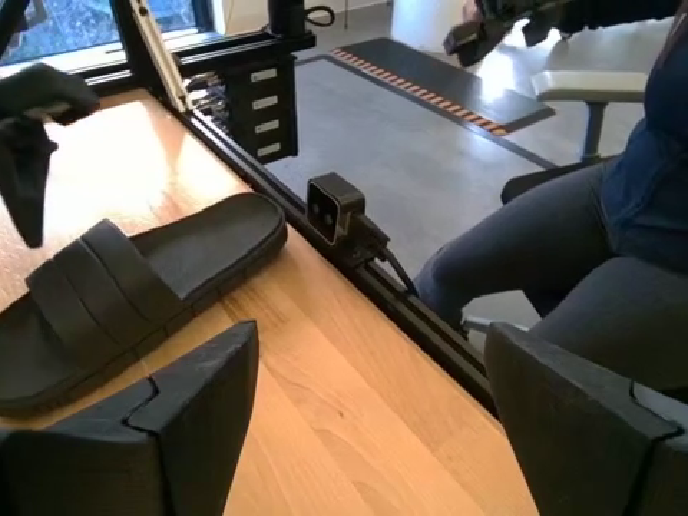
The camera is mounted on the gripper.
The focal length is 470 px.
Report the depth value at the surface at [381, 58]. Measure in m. About 3.06 m
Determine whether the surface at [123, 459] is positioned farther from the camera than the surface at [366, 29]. No
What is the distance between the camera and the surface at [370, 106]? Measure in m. About 2.48 m
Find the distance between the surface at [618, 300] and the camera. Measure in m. About 0.49 m
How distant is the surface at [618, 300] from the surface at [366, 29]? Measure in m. About 3.47 m
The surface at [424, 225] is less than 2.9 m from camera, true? Yes
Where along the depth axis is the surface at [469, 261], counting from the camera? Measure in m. About 0.68 m
